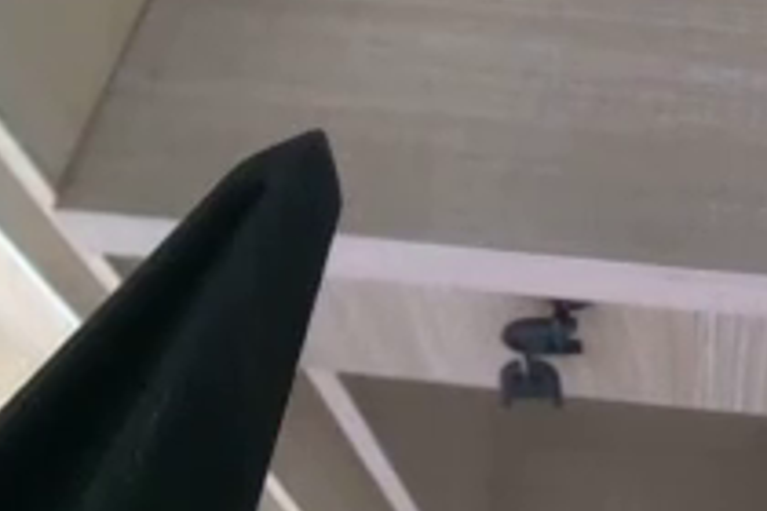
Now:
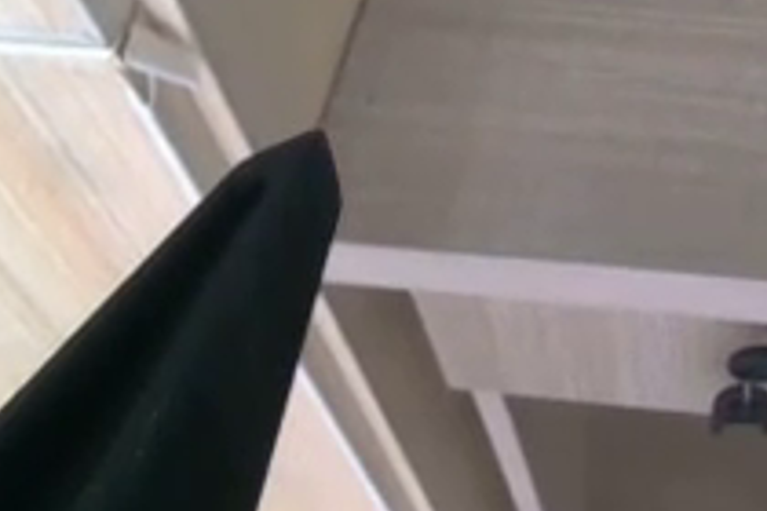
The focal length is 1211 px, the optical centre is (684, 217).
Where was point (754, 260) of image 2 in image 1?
[509, 232]
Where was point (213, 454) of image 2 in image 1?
on the gripper
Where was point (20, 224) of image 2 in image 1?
out of view
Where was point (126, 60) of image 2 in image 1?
out of view
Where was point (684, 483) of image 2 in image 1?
[583, 469]
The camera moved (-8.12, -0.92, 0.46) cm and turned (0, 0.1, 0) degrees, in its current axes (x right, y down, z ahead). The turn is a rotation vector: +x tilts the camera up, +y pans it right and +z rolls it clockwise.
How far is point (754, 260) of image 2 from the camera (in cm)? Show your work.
Same point in image 1: (509, 232)
Lens distortion: small
Corrected for the turn = (509, 232) rotated by (0, -0.1, 0) degrees = (507, 232)
Shift in x = 507 - 754 = -247 px
Pixels from centre = 507 - 684 = -177 px
Depth = (focal length * move right - pixels from centre * move ahead) / shift = (1211 * (-8.12) - (-177) * 0.46) / (-247) = (-9833.32 - (-81.42)) / (-247) = -9751.9 / (-247) = 39.5 cm
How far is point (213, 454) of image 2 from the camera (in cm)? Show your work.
Same point in image 1: it moves with the camera, so can't triangulate
Depth ≈ 9.9 cm
